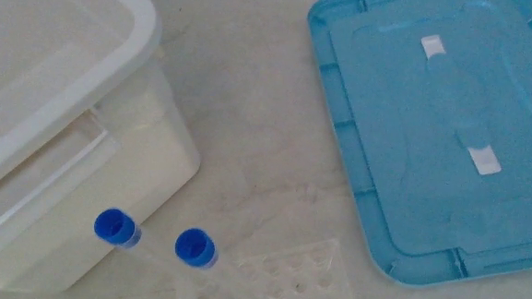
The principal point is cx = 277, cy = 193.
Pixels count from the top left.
where is the blue lid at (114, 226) relative to the camera? answer as x, y, z in mm, using x right, y down, z forward.
(-76, 16, 168)
